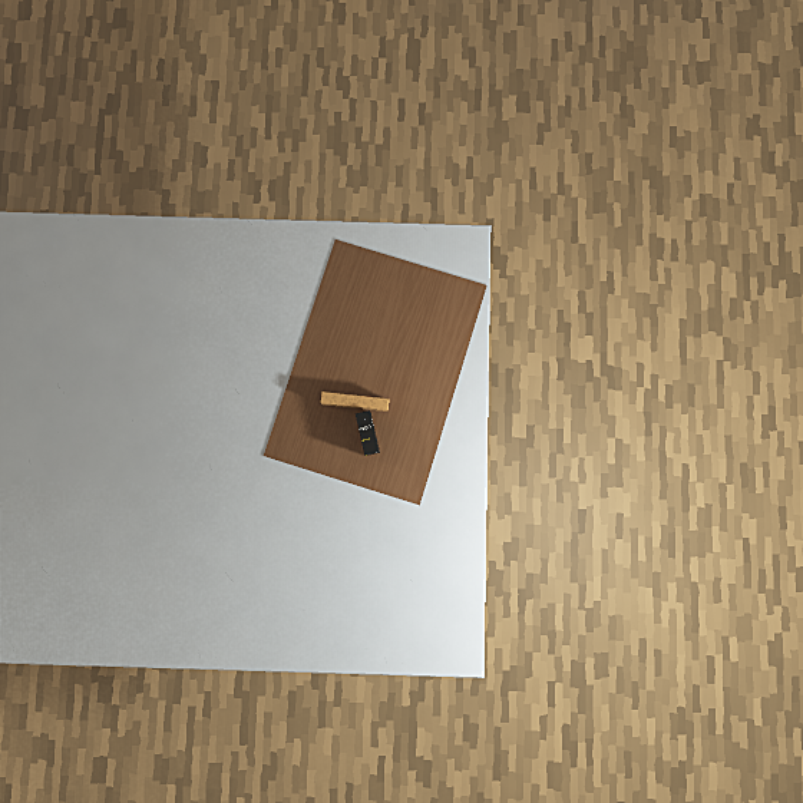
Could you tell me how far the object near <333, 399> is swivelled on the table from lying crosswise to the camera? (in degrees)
6
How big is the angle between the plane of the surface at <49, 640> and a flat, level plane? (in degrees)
0
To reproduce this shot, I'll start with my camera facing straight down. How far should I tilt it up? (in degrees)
6
